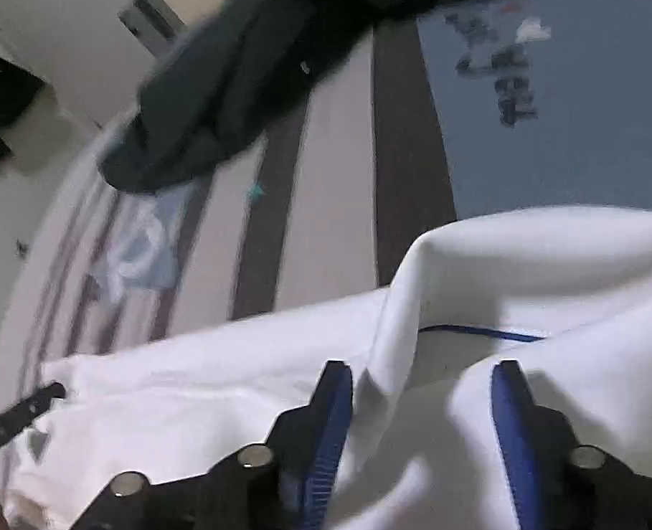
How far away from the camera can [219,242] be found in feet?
0.995

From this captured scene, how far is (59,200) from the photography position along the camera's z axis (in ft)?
2.525

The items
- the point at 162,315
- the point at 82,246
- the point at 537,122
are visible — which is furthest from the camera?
the point at 82,246

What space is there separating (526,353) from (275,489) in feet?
0.289

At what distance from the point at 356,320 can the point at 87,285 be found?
388mm

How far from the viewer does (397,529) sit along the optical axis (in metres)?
0.122

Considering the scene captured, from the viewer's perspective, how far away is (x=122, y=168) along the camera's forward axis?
488mm

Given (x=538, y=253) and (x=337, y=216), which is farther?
(x=337, y=216)

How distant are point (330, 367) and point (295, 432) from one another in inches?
1.14

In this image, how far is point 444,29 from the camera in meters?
0.275

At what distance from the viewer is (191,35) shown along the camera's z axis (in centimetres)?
46.4

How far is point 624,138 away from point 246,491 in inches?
7.60

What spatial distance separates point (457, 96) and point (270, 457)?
0.218 meters

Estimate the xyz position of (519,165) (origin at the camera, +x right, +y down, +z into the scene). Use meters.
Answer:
(0.087, -0.046, 0.183)

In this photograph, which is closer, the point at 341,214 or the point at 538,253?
the point at 538,253

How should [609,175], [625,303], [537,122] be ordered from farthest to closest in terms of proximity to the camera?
[537,122], [609,175], [625,303]

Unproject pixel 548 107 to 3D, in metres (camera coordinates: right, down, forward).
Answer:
(0.108, -0.079, 0.189)

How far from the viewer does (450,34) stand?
0.268 metres

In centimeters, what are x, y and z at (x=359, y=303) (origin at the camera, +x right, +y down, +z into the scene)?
(1.4, 1.6, 18.5)

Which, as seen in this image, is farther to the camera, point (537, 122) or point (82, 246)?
point (82, 246)

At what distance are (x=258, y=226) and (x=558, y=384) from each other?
0.210m

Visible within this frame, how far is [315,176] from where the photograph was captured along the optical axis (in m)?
0.270

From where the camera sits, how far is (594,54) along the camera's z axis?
0.186m
